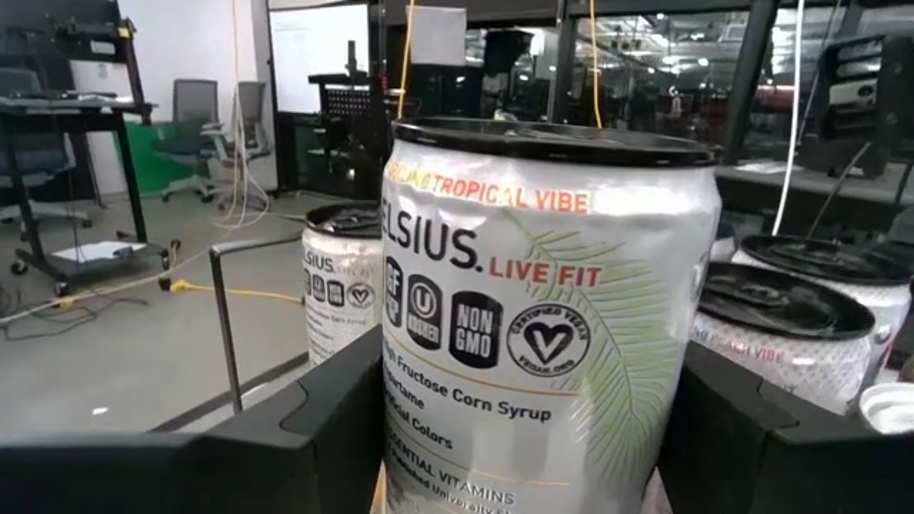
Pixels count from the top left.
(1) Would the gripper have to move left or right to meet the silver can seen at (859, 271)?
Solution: right
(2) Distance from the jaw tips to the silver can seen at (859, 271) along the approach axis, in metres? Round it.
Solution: 0.06 metres
